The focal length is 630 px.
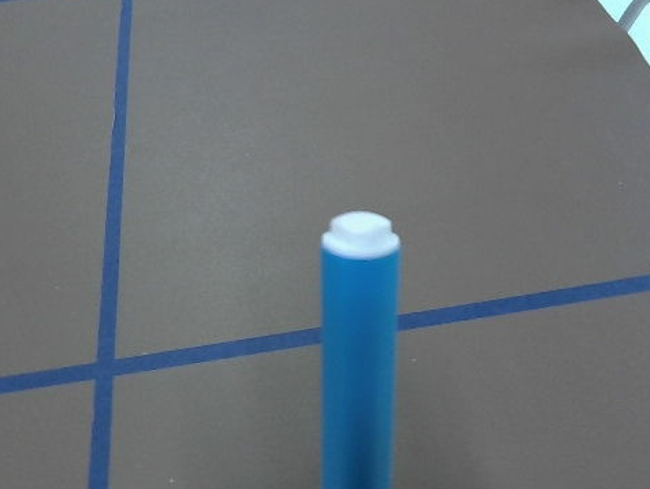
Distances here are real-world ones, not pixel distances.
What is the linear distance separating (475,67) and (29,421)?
392 millimetres

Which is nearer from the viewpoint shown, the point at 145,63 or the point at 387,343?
the point at 387,343

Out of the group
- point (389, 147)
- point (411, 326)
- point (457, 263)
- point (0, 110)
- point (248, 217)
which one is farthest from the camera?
point (0, 110)

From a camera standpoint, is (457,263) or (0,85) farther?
(0,85)

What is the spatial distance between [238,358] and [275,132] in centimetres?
17.9

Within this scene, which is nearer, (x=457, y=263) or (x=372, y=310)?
(x=372, y=310)

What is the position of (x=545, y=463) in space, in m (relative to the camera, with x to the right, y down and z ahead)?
(0.106, 0.106, 0.314)

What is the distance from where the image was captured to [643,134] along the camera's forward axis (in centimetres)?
44.4

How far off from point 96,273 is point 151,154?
10.3 cm

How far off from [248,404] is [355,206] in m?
0.15

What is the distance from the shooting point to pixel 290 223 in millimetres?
405

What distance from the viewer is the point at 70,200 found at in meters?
0.42

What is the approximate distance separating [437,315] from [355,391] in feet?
0.76

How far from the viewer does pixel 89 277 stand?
38.3 cm

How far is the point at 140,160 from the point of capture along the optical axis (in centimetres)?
44.1

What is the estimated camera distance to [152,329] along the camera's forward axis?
14.18 inches

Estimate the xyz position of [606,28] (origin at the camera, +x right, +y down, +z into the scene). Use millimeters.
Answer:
(230, -176, 518)

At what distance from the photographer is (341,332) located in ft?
0.45

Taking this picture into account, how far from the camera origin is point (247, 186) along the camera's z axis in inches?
16.69

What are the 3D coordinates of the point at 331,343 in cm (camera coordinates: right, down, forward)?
(0.1, 2.1, 13.7)

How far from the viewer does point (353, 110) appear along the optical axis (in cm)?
46.7

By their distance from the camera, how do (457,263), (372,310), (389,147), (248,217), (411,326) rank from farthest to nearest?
(389,147) → (248,217) → (457,263) → (411,326) → (372,310)

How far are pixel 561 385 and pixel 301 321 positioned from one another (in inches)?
5.59
